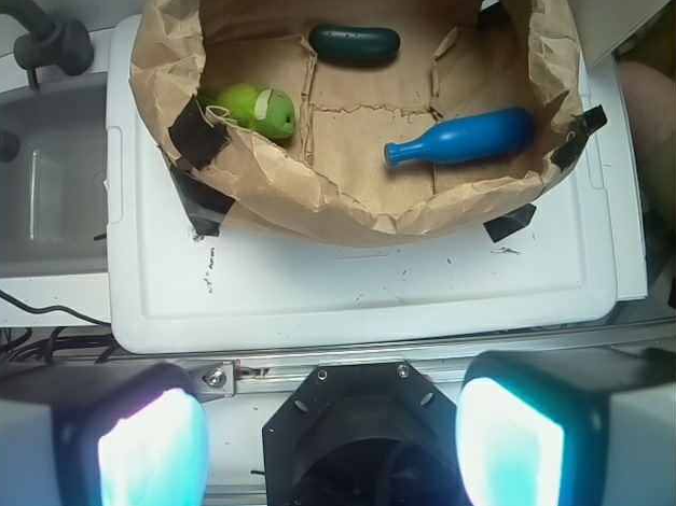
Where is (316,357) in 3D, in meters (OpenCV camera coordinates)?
(-0.016, 0.080, 0.268)

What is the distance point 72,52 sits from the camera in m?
0.263

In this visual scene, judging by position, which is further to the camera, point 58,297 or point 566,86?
point 58,297

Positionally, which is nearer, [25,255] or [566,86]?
[566,86]

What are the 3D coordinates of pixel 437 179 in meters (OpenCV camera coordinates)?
(0.076, -0.057, 0.277)

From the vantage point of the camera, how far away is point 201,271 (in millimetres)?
268

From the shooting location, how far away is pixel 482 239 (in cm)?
28.0

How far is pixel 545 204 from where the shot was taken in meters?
0.286

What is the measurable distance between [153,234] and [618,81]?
0.414 metres

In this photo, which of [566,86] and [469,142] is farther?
[469,142]

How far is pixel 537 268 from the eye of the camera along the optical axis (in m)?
0.281

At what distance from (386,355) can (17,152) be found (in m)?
0.358

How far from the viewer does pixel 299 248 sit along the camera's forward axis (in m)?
0.273

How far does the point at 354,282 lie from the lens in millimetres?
273

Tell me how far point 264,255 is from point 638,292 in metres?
0.307

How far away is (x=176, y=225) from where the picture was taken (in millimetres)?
270

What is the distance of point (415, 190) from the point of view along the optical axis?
28.0 cm

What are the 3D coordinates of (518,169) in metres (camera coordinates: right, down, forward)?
(0.134, -0.062, 0.267)

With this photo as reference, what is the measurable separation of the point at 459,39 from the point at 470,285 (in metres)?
0.200

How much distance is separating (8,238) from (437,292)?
0.360 m

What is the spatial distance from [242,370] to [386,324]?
116mm
